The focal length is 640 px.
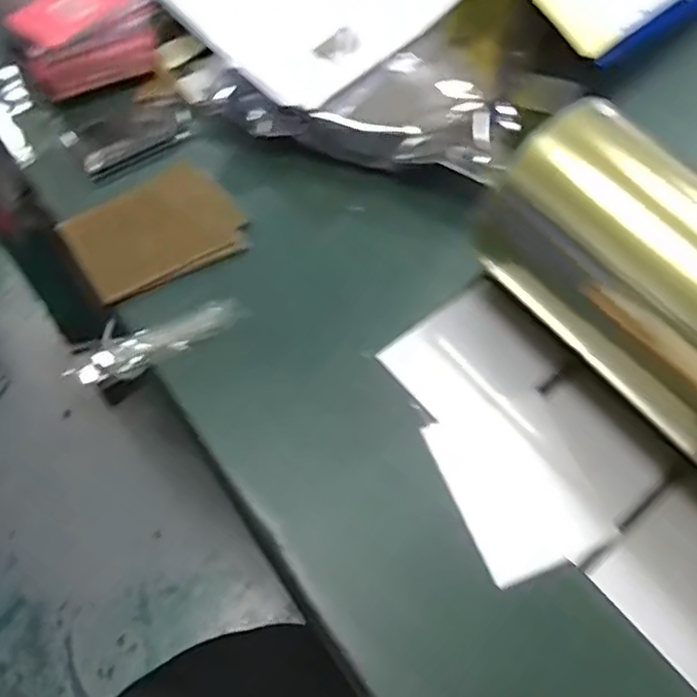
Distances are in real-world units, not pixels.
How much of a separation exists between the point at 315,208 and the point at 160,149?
0.444 ft

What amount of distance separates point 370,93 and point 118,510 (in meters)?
0.865

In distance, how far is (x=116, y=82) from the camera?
20.79 inches

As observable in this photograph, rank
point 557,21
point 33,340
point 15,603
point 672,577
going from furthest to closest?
point 33,340 → point 15,603 → point 557,21 → point 672,577

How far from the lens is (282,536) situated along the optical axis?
47.8 centimetres

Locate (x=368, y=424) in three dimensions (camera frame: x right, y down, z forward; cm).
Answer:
(1.5, 5.8, 48.9)

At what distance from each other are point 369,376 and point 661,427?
0.661 feet

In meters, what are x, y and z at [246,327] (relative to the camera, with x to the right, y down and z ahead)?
(-0.073, -0.015, 0.461)

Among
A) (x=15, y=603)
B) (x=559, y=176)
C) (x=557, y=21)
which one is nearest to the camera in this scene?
(x=559, y=176)

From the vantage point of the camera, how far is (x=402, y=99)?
475 millimetres

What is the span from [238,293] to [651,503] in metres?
0.297

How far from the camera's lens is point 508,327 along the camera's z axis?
1.392 ft

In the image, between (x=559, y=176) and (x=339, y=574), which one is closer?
(x=559, y=176)

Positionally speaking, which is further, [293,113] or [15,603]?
[15,603]

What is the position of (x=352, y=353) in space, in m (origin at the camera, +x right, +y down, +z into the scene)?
(0.003, 0.004, 0.483)

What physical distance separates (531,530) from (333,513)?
0.167m

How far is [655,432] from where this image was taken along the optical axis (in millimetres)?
400

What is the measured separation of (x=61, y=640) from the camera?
98.7 cm

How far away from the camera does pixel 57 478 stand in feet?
3.647

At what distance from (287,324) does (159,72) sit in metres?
0.249

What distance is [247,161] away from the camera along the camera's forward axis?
49.3 cm

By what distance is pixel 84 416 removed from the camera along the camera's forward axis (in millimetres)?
1166
